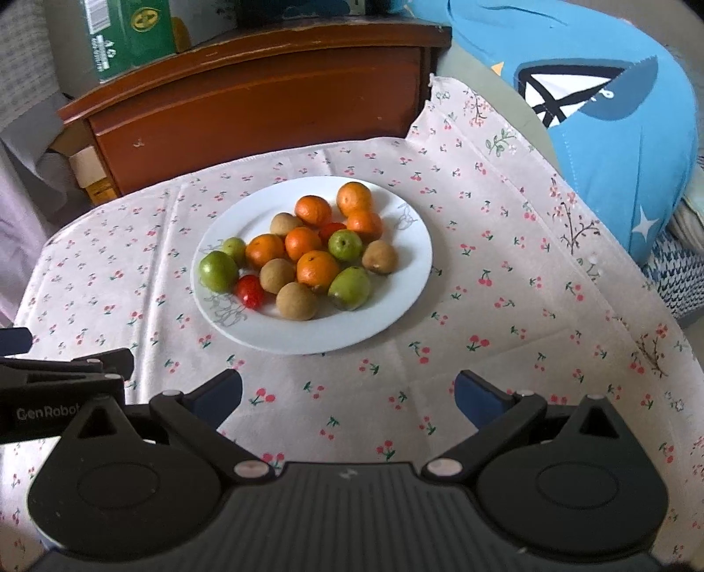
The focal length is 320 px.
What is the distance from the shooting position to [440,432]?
0.610ft

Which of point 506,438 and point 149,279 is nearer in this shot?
point 506,438

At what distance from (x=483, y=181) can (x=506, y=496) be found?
1.043 ft

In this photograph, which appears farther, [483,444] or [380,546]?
[483,444]

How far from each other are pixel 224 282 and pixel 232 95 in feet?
0.810

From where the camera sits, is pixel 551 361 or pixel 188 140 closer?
pixel 551 361

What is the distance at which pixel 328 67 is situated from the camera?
12.48 inches

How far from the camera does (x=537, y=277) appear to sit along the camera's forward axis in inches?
9.92

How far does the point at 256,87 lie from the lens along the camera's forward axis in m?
0.319

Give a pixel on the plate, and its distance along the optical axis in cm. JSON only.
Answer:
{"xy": [396, 308], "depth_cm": 23.1}

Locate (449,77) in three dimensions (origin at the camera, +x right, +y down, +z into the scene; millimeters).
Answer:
(124, -266, 321)

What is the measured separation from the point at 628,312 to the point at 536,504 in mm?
220

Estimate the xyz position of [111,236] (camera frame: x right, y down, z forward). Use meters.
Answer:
(-0.293, -0.073, 0.326)

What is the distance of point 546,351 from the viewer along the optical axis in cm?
21.1

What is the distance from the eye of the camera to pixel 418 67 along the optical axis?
33.4cm

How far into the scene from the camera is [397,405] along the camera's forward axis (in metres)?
0.199

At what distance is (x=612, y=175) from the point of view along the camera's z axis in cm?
15.5

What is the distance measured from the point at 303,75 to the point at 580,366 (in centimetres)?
40.5
